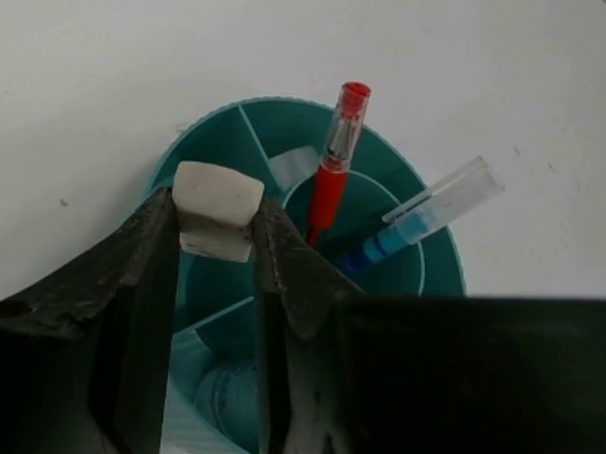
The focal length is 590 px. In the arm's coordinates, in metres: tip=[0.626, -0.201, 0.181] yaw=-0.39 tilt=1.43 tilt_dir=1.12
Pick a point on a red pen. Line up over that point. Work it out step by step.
Red pen: pixel (352, 100)
Going straight down, the gripper lands at: (215, 208)
Gap right in the image ≈ 0.044 m
Gap up in the image ≈ 0.045 m
Image right, in the arm's axes = (cos(yaw), sin(yaw)) = (cos(-0.39), sin(-0.39)) = (0.925, -0.380)
Image up, in the arm's axes = (-sin(yaw), cos(yaw)) = (0.380, 0.925)
Move = gap right × image right + gap up × image up = 0.044 × (0.925, -0.380) + 0.045 × (0.380, 0.925) = (0.058, 0.025) m
Target = tip + move = (0.626, -0.201) + (0.058, 0.025) = (0.684, -0.176) m
Length of the move = √(0.058² + 0.025²) = 0.063 m
Lined up already (within 0.02 m)? 0.063 ≥ 0.02, so no
